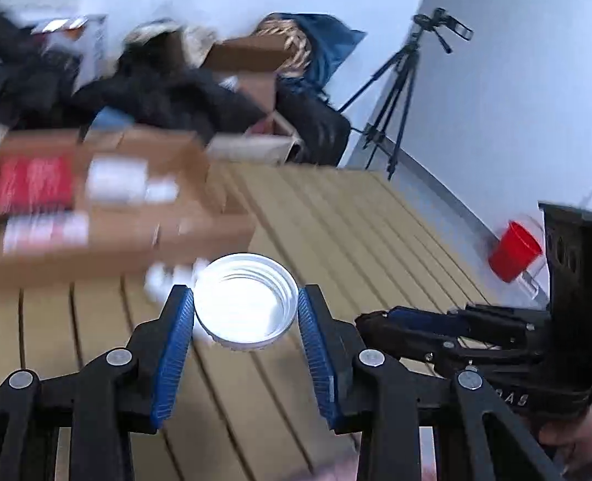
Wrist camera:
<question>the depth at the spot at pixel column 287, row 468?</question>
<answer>~10.4 inches</answer>
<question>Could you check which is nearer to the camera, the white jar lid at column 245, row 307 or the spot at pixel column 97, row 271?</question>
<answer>The white jar lid at column 245, row 307</answer>
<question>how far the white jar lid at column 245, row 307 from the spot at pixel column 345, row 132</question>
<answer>~38.2 inches</answer>
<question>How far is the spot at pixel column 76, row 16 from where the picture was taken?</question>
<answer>~23.2 inches</answer>
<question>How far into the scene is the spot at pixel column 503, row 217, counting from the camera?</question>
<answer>~80.5 inches</answer>
